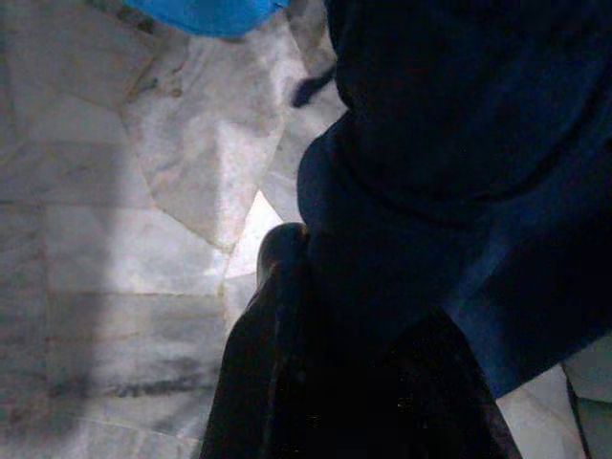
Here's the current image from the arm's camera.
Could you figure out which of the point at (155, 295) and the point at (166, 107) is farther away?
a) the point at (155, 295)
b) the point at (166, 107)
b) the point at (166, 107)
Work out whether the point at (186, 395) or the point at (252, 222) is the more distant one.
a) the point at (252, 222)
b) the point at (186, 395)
a) the point at (252, 222)
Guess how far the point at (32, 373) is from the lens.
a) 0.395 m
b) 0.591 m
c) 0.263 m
b) 0.591 m
